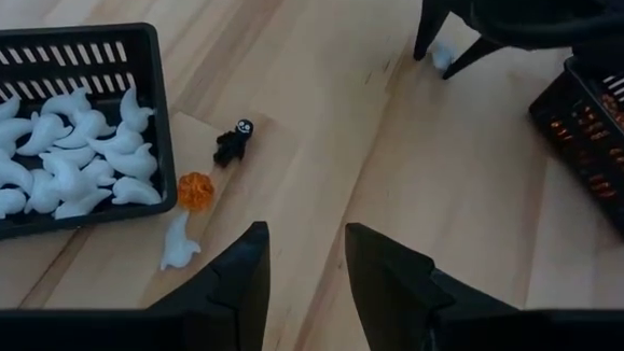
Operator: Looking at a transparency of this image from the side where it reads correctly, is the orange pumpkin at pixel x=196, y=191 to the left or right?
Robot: left
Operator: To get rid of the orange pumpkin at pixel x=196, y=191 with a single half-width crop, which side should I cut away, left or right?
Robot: left
